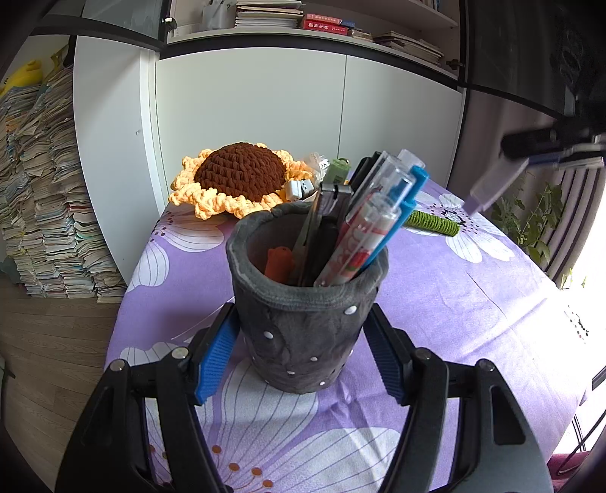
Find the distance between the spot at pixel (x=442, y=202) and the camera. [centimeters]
Maybe 40 cm.

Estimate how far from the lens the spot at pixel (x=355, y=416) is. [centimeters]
I'd estimate 12 cm.

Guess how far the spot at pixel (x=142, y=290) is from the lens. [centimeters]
It's roughly 19 cm from the lens.

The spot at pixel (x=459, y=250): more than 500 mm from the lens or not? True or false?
false

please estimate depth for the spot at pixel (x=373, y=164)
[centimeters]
Roughly 8 cm from the viewpoint.

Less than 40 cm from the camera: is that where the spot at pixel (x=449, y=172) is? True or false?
false

